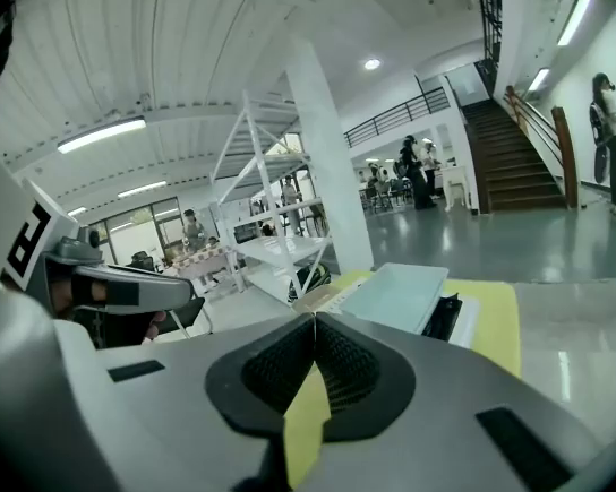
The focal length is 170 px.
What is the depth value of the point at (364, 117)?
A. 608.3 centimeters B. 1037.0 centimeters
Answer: A
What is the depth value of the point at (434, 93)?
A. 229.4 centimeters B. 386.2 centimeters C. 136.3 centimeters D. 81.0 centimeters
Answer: B
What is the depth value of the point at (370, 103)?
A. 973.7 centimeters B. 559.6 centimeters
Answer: B
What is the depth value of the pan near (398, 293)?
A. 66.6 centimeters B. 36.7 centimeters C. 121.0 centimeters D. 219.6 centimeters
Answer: B
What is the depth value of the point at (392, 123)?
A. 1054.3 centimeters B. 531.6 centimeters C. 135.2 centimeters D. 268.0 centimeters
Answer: B
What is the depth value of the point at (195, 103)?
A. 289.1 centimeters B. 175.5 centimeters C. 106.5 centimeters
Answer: B
